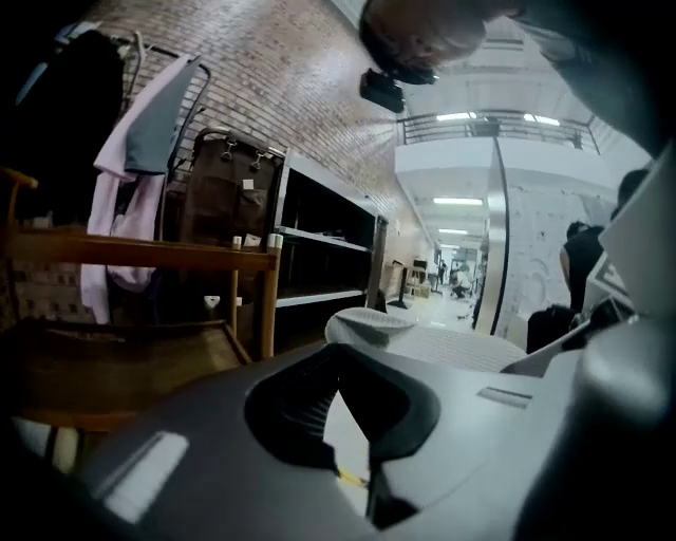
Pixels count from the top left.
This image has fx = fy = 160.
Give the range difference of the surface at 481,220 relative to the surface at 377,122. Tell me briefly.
The gap is 1.83 m.

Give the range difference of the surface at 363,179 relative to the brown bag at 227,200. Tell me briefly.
The gap is 1.47 m.

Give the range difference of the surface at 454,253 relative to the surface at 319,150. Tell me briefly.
The gap is 2.87 m.

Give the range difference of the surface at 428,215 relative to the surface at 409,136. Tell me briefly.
The gap is 1.87 m.

